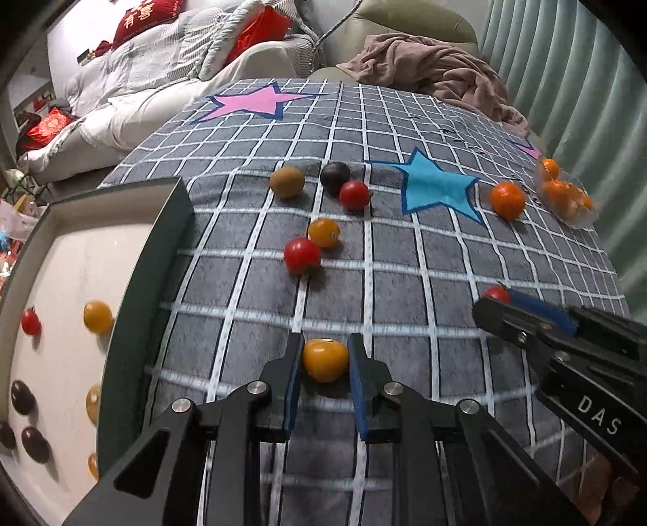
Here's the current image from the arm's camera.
Q: Guess how far the dark fruit at (x=335, y=176) is from the lens. Tell me briefly.
A: Looks like 18.5 centimetres.
Q: From the camera's point of view, is the white tray or the orange farther away? Tell me briefly.
A: Probably the orange.
Q: Which of the red tomato at (x=302, y=256) and the brown fruit at (x=287, y=182) is at the front, depth-wise? Tell me briefly.
A: The red tomato is closest.
Q: the blue star vs the pink blanket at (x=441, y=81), which is further away
Tell me briefly.
A: The pink blanket sits farther back.
Q: Please determine how far apart the blue star at (x=435, y=190) and the grey checked cloth at (x=404, y=251) are. Tell me briefly.
A: Roughly 8.9 centimetres.
Q: How much distance lies between the pink blanket and the orange at (x=508, y=199), point to point? Tell me briefly.
A: They're about 78.8 centimetres apart.
Q: Can you estimate how wide the red tomato at (x=302, y=256) actually is? Tell me briefly.
A: The red tomato at (x=302, y=256): about 2.2 centimetres.
